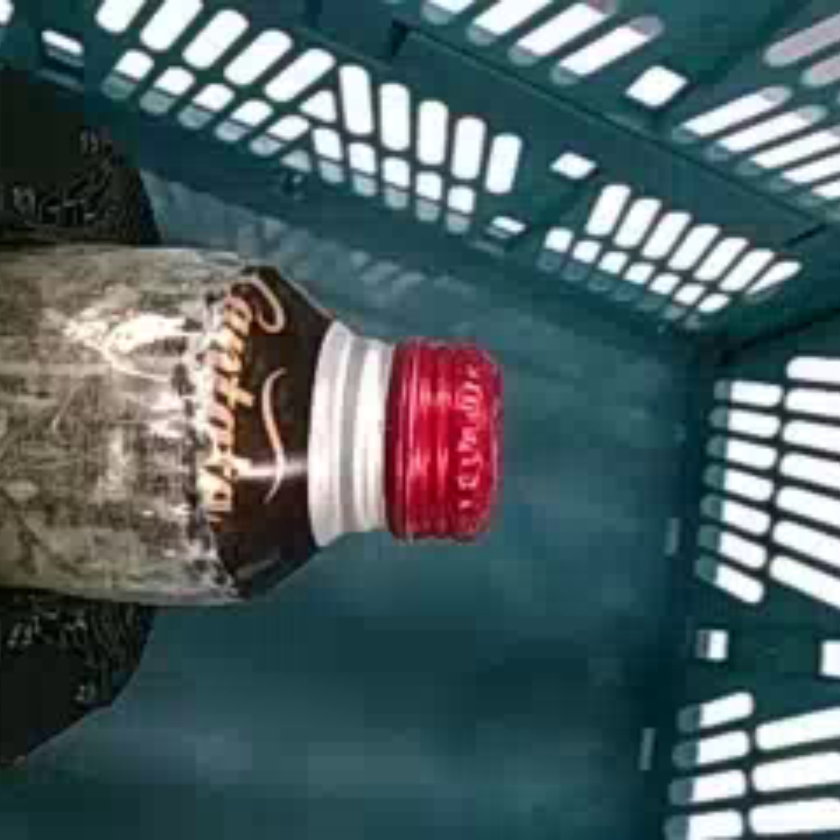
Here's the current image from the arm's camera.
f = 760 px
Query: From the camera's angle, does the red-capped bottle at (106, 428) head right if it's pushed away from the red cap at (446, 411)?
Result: No.
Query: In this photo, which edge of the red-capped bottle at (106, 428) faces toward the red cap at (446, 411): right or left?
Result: Right.
